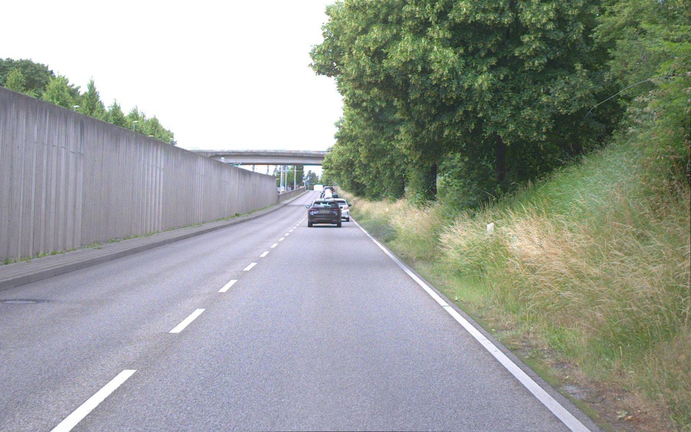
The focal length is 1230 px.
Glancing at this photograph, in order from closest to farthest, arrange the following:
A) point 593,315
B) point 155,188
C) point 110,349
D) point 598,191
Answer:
point 110,349 → point 593,315 → point 598,191 → point 155,188

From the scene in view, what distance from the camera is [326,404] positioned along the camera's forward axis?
9.12m

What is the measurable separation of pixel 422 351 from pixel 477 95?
14.7 metres

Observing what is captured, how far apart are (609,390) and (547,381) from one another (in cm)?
67

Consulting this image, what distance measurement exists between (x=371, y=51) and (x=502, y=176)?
415cm

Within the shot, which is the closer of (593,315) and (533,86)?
(593,315)

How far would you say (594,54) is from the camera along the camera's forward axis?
27355 millimetres

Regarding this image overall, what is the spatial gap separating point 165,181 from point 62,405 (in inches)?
1374

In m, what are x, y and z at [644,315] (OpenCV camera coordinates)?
(2.89, 0.99, 11.83)

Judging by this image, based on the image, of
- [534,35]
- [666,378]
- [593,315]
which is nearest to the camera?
[666,378]

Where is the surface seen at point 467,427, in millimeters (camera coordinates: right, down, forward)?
(842, 1449, 8349)

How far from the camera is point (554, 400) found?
9.49m

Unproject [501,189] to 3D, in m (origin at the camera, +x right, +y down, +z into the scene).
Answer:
(3.68, -0.51, 28.66)

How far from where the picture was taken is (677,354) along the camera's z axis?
9.78 metres

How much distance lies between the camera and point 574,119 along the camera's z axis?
26675 millimetres

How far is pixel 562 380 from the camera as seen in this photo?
412 inches

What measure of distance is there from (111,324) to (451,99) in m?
13.9

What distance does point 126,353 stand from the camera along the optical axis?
12.0m

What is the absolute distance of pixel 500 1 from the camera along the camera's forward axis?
86.3ft

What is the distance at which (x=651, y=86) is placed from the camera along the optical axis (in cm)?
2094

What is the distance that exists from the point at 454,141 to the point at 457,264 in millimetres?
6820

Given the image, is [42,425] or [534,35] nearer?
[42,425]

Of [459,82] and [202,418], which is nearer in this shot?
[202,418]
